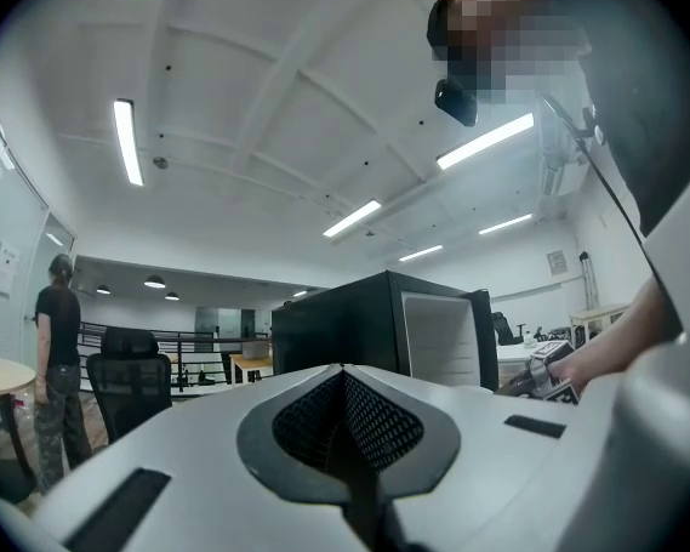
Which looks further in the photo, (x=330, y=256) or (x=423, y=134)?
(x=330, y=256)

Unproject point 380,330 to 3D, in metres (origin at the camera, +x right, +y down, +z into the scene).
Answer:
(0.037, 0.057, 0.186)

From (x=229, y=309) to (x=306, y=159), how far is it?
148.89 inches

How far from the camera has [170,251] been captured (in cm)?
235.9

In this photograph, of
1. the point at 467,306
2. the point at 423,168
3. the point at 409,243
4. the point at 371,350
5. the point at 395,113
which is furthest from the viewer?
the point at 409,243

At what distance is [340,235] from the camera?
4.467 metres

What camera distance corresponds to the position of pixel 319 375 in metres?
0.095

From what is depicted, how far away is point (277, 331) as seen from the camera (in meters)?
0.385

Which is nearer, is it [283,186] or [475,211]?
[283,186]

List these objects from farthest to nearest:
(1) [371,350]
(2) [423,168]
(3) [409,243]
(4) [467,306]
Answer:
(3) [409,243]
(2) [423,168]
(4) [467,306]
(1) [371,350]

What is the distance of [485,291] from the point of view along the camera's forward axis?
43.5 cm

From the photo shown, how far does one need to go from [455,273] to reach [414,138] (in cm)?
347.1

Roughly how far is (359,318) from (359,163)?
321.0 centimetres

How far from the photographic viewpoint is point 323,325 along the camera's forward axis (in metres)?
0.259

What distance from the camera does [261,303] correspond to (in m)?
4.566

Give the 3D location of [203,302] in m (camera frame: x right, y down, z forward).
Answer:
(-3.349, 0.627, 3.653)

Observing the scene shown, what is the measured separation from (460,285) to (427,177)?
2831mm

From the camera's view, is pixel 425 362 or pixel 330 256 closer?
pixel 425 362

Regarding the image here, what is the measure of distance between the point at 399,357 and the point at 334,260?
4522 millimetres

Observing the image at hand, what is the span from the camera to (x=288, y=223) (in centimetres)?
391.7

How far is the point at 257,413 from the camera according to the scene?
5.8cm

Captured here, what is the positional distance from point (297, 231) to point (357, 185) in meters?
1.702

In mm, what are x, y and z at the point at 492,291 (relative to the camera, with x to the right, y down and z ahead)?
(3490, 362, 3665)
